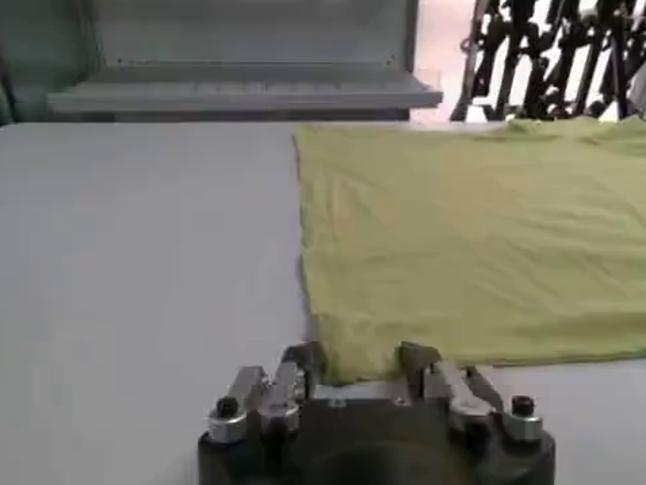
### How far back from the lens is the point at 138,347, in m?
0.233

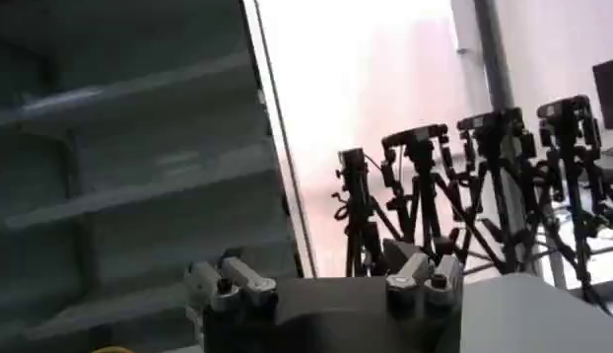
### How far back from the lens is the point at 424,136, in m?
1.187

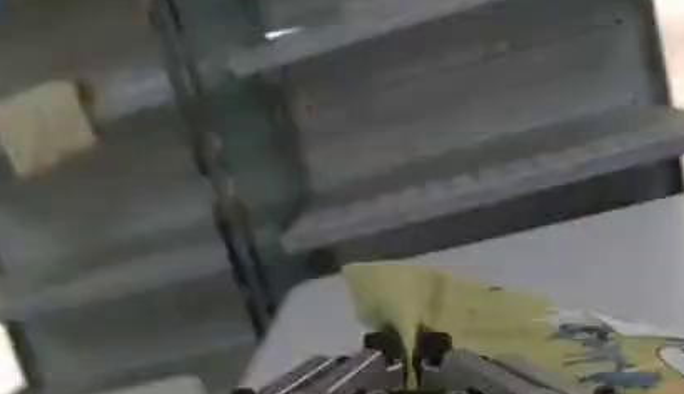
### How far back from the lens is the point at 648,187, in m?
1.334

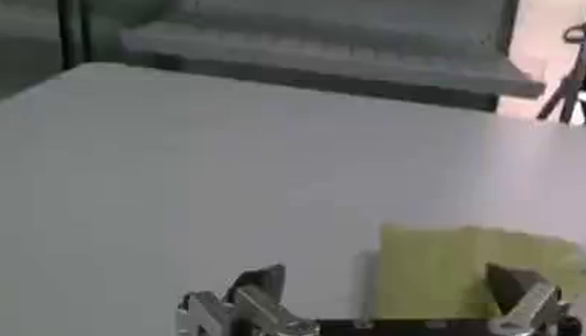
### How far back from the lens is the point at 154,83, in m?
0.555

